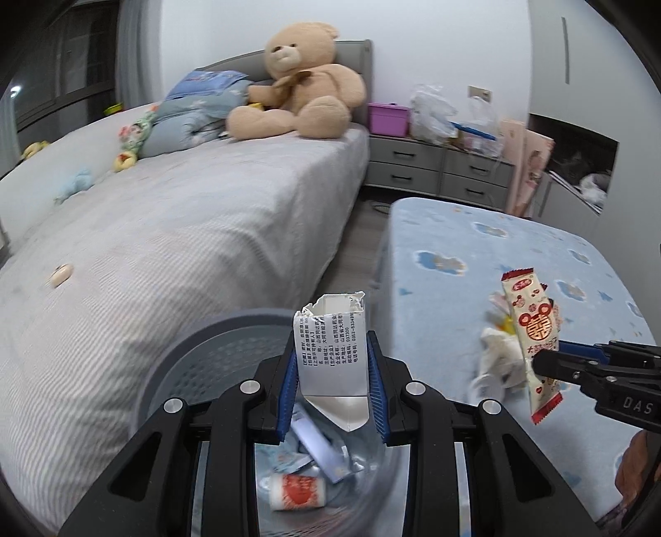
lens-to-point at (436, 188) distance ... 1.402 meters
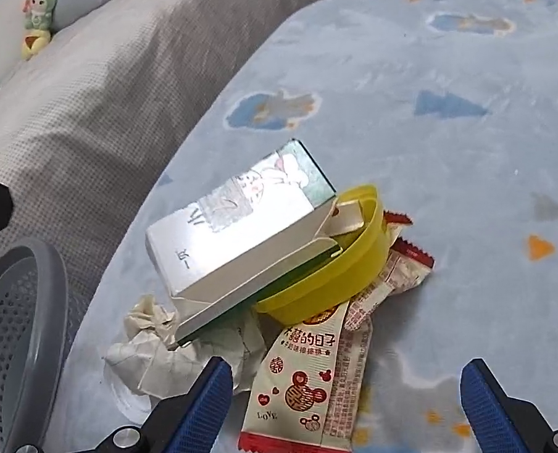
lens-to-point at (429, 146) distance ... 0.220 meters
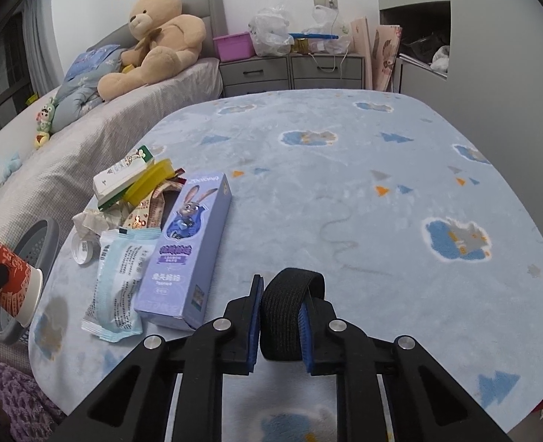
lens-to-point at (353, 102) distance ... 0.425 meters
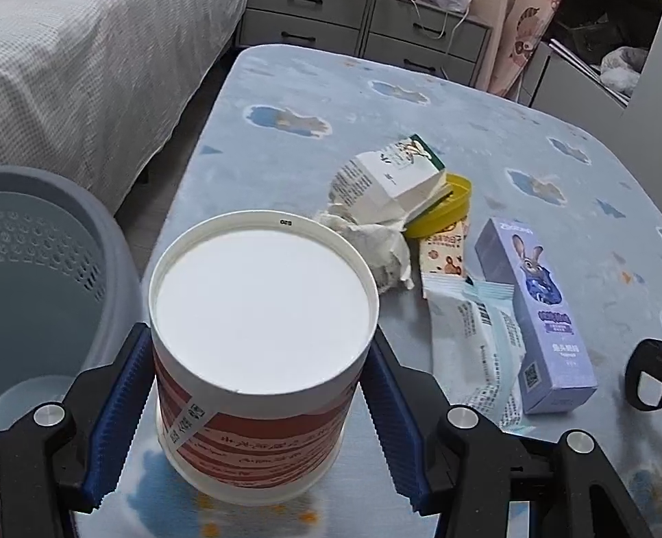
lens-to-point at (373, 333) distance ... 0.091 meters
